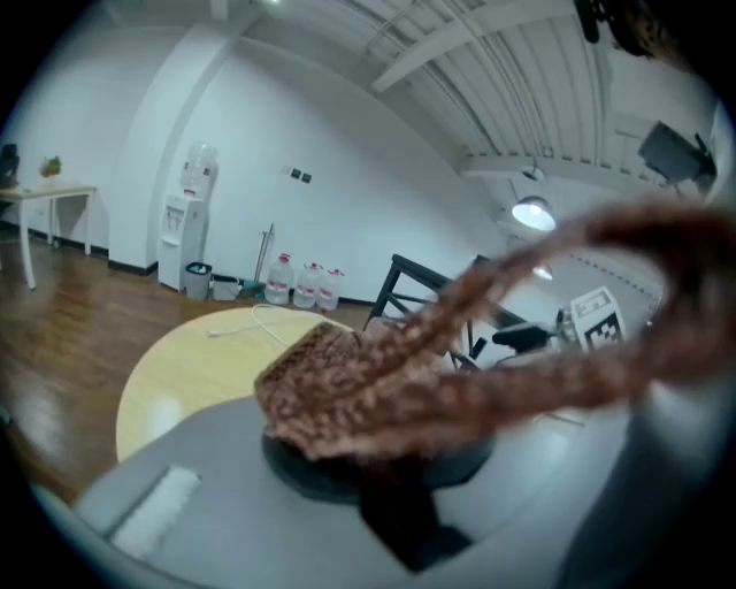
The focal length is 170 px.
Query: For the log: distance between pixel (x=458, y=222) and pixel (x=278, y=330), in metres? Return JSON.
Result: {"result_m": 2.72}
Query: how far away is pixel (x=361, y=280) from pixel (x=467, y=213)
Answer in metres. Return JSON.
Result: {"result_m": 1.93}
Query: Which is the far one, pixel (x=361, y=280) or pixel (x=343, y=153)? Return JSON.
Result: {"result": "pixel (x=361, y=280)"}
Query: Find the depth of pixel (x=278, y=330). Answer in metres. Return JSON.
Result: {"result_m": 0.36}
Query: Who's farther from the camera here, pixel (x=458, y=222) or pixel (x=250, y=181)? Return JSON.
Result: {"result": "pixel (x=458, y=222)"}
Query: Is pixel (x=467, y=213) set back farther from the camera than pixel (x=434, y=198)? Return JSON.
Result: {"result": true}
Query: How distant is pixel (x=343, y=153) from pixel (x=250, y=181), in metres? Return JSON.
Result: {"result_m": 0.88}
